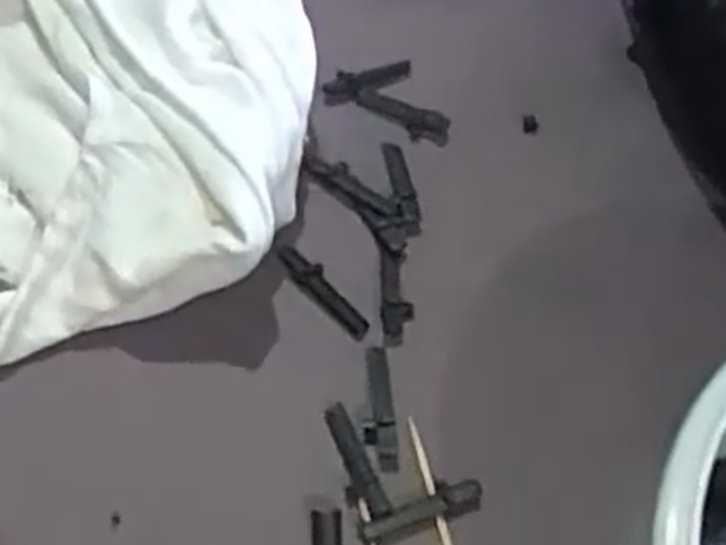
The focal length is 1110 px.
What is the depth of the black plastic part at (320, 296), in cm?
34.9
